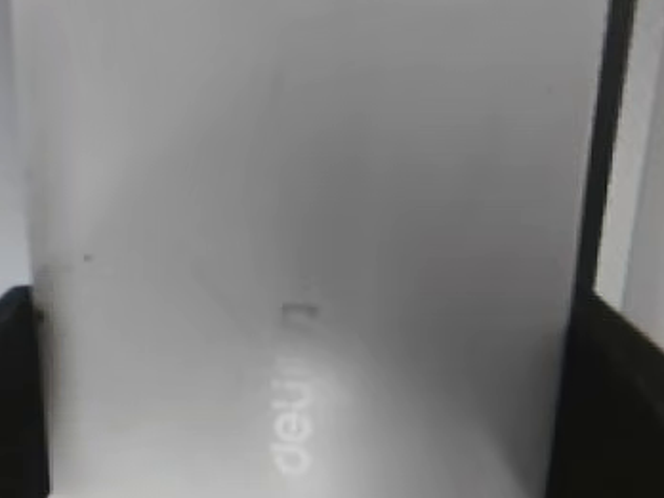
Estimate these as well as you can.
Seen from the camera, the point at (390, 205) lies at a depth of 105 millimetres.
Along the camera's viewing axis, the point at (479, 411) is 114 millimetres out.
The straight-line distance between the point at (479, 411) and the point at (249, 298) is 31 millimetres.
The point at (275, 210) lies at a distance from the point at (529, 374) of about 35 millimetres.
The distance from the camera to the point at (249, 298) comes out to 108 millimetres.
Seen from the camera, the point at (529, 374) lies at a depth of 112 millimetres.
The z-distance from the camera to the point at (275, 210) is 105 millimetres.
